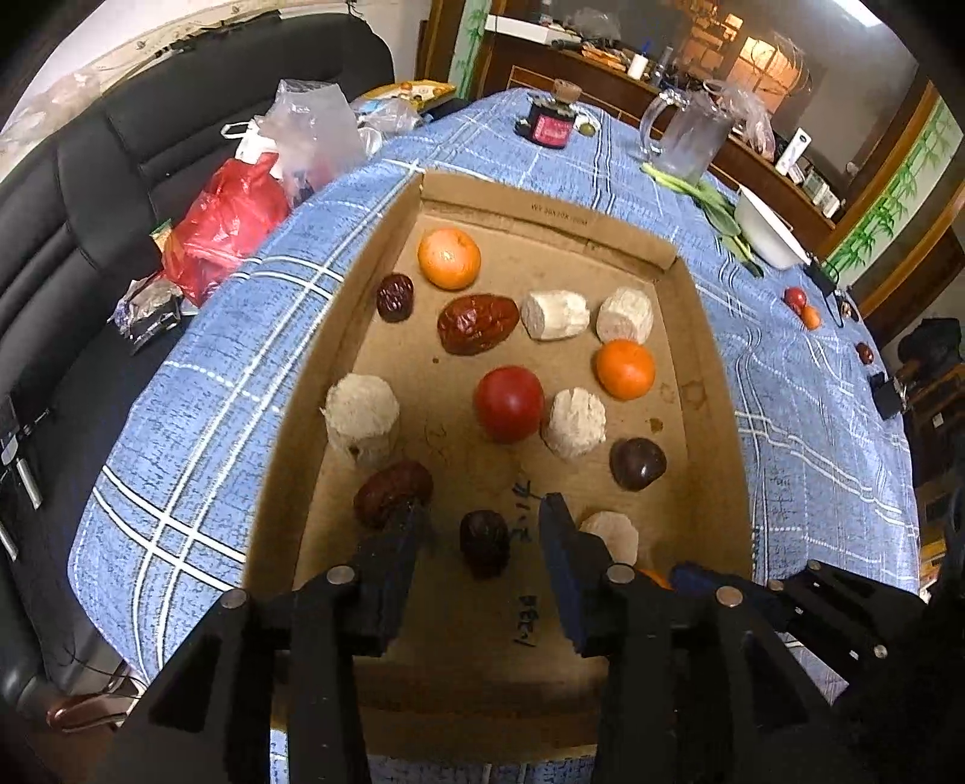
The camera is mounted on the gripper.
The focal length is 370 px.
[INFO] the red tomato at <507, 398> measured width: 29 mm
